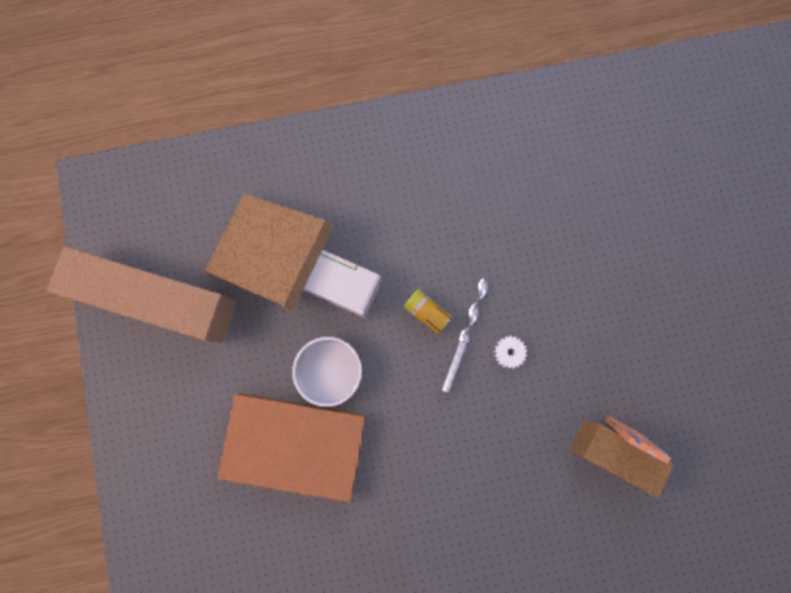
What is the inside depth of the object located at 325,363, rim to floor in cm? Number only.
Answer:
3
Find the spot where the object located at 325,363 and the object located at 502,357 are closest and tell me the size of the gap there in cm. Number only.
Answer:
15
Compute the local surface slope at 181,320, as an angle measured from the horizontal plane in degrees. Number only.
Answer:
0
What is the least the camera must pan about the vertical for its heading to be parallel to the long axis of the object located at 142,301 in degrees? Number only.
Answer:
72
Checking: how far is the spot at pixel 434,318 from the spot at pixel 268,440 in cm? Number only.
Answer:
22
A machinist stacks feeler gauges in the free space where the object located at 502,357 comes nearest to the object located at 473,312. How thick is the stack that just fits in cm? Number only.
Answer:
3
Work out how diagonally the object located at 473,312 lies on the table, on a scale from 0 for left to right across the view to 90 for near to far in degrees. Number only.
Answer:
69
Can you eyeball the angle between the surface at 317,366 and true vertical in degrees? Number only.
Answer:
90
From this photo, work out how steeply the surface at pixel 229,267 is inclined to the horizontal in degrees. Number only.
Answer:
25
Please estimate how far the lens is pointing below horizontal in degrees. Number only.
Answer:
83
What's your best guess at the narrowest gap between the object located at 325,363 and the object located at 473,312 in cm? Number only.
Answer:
9
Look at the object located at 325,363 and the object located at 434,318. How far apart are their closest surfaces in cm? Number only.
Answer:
7
